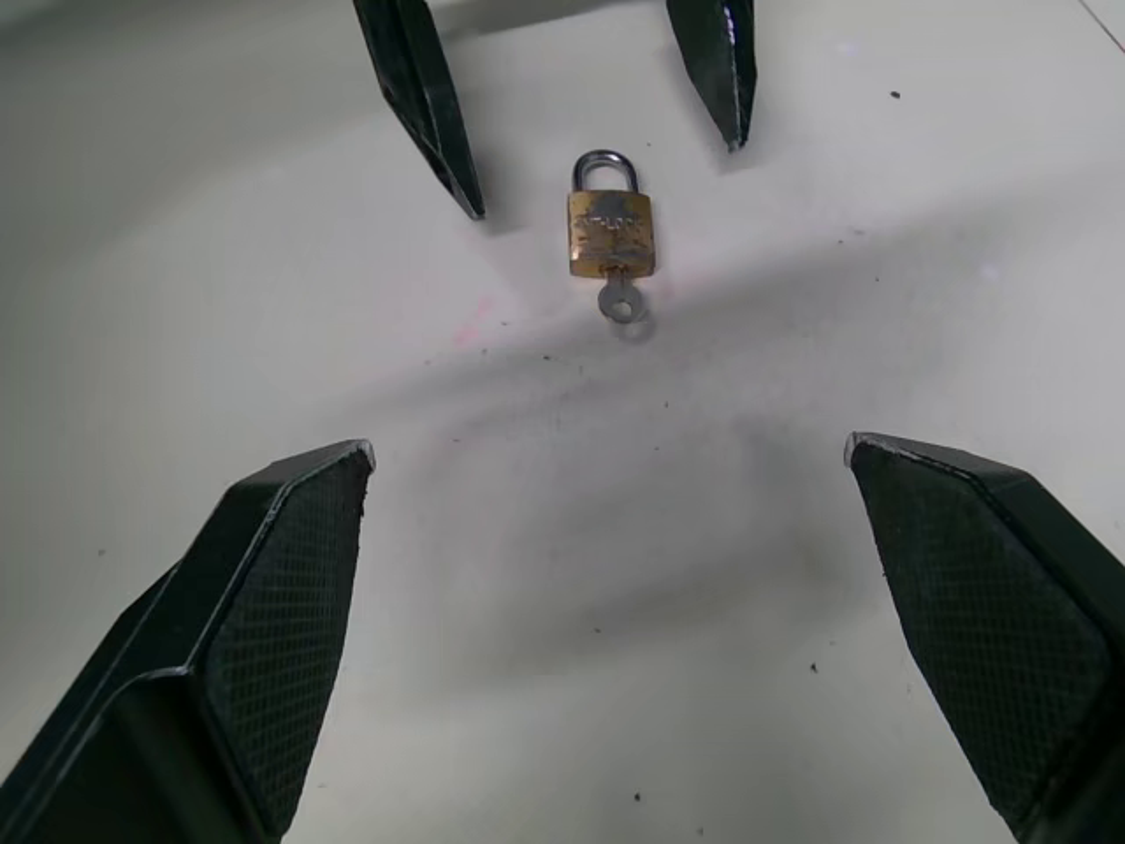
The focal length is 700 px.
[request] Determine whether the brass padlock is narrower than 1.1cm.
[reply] nope
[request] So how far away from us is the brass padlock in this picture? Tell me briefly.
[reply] Looks like 18.6cm.
